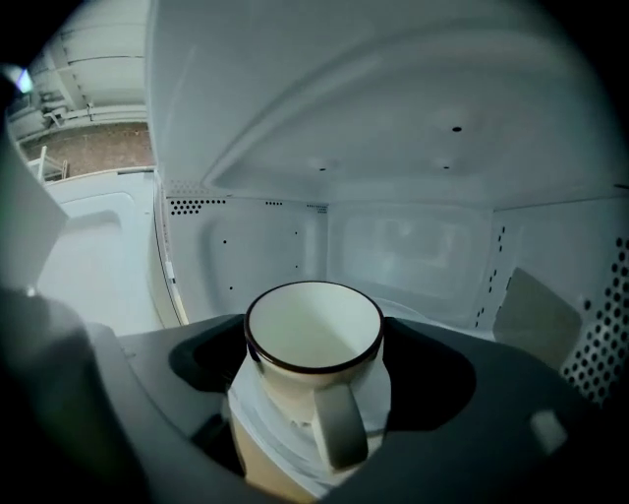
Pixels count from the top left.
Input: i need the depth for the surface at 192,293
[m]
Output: 0.13
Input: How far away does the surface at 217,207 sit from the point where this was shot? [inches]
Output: 6
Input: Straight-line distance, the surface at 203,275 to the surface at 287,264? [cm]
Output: 14
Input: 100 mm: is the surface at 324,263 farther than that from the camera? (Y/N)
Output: Y
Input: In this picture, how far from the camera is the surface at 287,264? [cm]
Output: 25
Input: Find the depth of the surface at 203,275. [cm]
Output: 14
